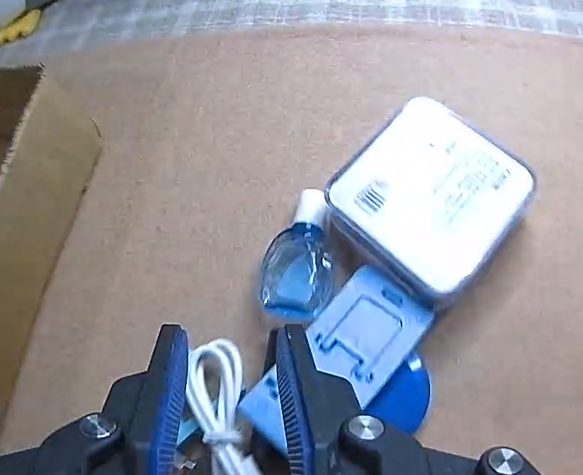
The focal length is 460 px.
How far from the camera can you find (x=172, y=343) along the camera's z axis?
0.350ft

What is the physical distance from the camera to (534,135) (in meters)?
0.202

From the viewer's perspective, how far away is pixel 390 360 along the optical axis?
0.163 m

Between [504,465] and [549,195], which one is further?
[549,195]

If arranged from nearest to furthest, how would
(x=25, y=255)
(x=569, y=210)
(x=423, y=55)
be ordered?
(x=569, y=210) → (x=25, y=255) → (x=423, y=55)

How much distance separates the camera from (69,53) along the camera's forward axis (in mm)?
314

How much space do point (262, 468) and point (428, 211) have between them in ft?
0.403

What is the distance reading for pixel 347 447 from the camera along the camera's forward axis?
78 millimetres

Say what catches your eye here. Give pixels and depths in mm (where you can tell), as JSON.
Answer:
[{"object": "blue folding stand", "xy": [368, 329], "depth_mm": 171}, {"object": "blue bottle", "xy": [293, 273], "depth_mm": 193}, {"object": "box", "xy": [19, 239], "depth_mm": 199}, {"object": "coiled white cable", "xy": [225, 412]}, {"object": "white flat case", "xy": [431, 194], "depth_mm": 178}]

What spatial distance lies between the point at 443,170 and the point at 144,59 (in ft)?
0.696

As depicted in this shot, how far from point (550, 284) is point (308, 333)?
0.106m

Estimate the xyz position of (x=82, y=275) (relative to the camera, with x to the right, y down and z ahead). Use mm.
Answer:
(-112, 21, 230)

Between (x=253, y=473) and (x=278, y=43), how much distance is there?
0.228m

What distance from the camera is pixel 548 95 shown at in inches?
8.17

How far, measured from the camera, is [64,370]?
8.31 inches

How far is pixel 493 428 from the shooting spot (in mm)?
162

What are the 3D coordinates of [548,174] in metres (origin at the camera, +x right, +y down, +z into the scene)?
(0.122, -0.028, 0.193)

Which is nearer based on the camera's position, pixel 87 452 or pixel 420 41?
pixel 87 452
